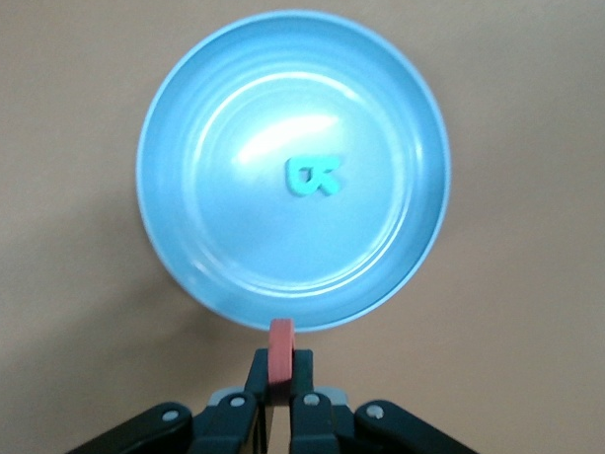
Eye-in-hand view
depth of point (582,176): 11.9 in.
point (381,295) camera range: 10.2 in.
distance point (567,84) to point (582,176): 2.9 in.
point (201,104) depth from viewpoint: 9.2 in.
